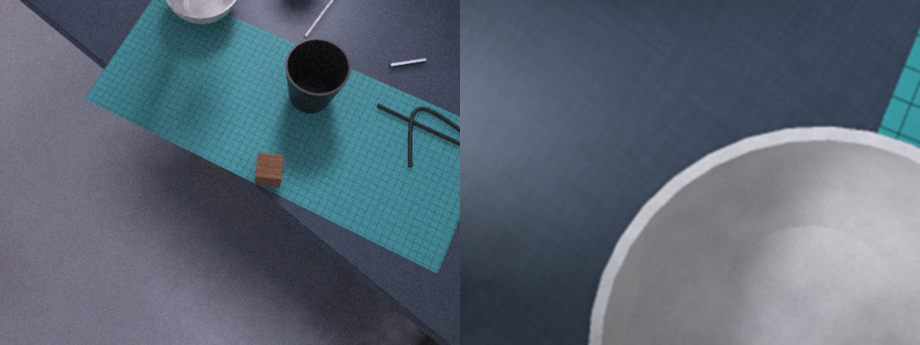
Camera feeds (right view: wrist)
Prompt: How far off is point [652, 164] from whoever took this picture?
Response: about 18 cm

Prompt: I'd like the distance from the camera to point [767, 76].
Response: about 17 cm

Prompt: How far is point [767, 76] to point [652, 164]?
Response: about 5 cm

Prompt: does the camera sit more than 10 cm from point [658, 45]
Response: yes

